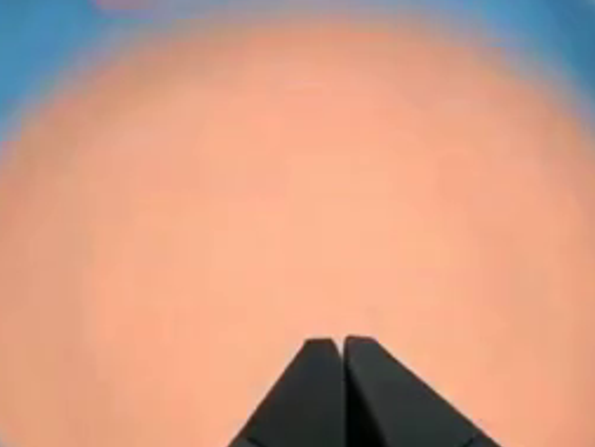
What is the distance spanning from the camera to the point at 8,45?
1.234 ft

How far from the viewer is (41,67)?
36.5 cm

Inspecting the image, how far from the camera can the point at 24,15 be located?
389 mm

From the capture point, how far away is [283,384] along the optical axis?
8.6 centimetres

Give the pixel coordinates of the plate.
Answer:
(304, 241)

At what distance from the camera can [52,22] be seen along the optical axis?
1.259 ft

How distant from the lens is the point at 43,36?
1.241 ft
